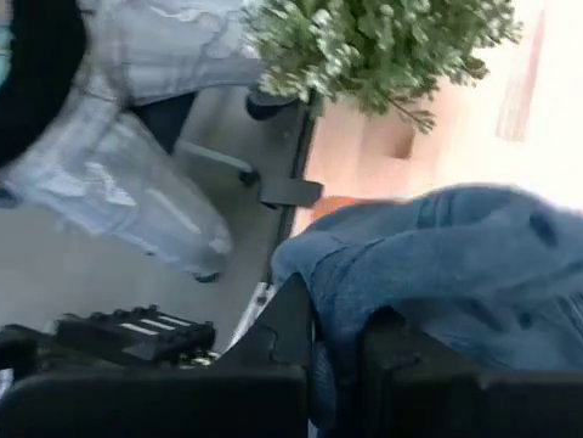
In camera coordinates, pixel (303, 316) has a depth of 8 centimetres.
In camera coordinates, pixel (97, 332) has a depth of 39 centimetres.
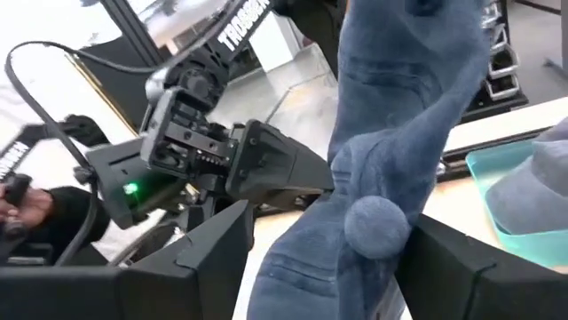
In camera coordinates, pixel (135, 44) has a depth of 57 centimetres.
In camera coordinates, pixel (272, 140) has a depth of 22 centimetres.
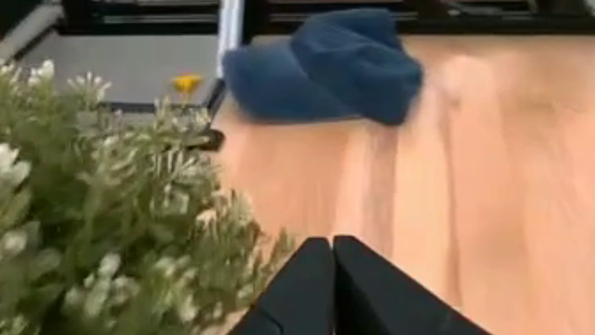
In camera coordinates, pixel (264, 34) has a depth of 73 centimetres.
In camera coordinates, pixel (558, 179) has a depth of 47 centimetres.
